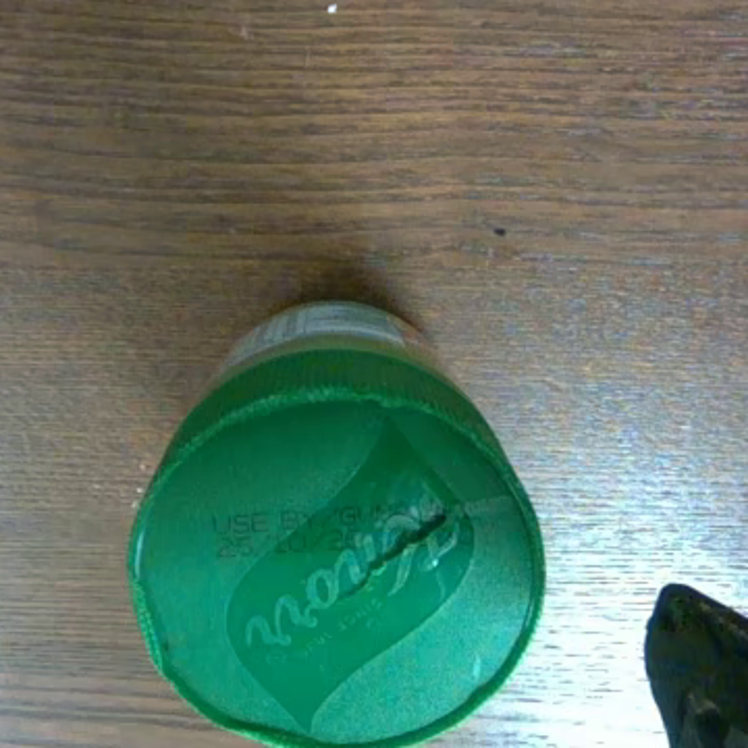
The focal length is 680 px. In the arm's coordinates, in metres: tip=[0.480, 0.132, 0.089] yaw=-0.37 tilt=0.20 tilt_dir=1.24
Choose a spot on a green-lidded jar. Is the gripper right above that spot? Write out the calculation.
Green-lidded jar: at (341, 570)
Going straight down, the gripper lands at: (313, 572)
Error right in the picture ≈ 0.004 m
Error up in the picture ≈ 0.001 m
Picture right, in the arm's axes = (cos(yaw), sin(yaw)) = (cos(-0.37), sin(-0.37)) = (0.932, -0.362)
Picture up, in the arm's axes = (-sin(yaw), cos(yaw)) = (0.362, 0.932)
Move = error right × picture right + error up × picture up = 0.004 × (0.932, -0.362) + 0.001 × (0.362, 0.932) = (0.004, -0.001) m
Target = tip + move = (0.480, 0.132) + (0.004, -0.001) = (0.484, 0.131) m
Distance to move = √(0.004² + (-0.001)²) = 0.004 m
Lined up (within 0.02 m)? 0.004 < 0.02, so yes
